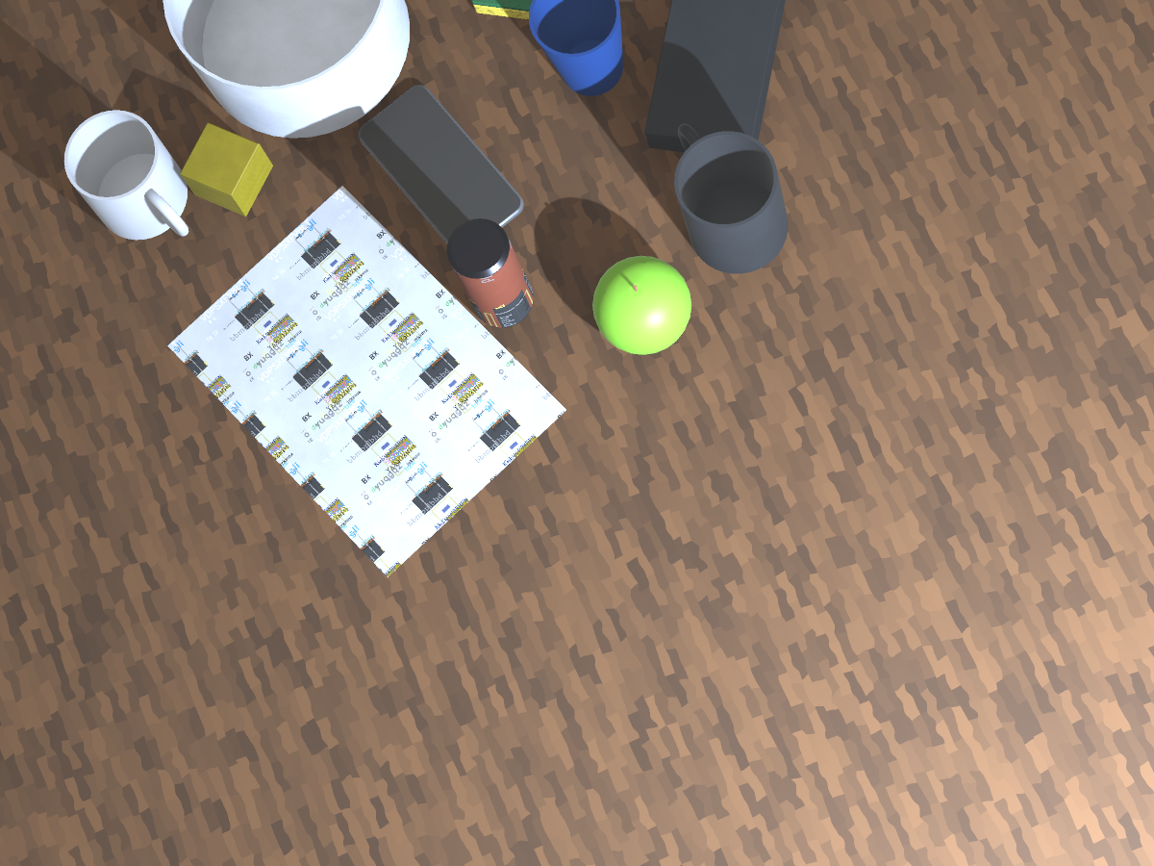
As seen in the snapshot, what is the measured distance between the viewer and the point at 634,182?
2.71 meters

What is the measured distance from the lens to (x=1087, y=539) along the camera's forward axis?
8.398 ft

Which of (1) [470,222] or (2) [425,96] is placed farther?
(2) [425,96]

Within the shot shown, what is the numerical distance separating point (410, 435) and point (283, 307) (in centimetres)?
16.9

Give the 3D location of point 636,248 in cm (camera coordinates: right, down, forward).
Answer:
(5.1, -16.0, 269.3)

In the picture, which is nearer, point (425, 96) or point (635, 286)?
point (635, 286)

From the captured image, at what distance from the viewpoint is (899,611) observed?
8.414 feet

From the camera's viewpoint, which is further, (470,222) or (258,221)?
(258,221)

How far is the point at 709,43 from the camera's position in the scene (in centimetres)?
270.1

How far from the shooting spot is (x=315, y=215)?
274.6cm

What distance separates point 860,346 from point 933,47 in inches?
11.09

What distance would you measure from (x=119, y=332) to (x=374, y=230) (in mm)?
243

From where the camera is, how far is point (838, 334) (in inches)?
104.07

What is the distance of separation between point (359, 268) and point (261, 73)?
0.21 metres

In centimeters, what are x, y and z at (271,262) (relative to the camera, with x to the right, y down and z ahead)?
(-27.0, -15.1, 273.9)

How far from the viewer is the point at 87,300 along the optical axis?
2.75 metres

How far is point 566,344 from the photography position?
8.780ft
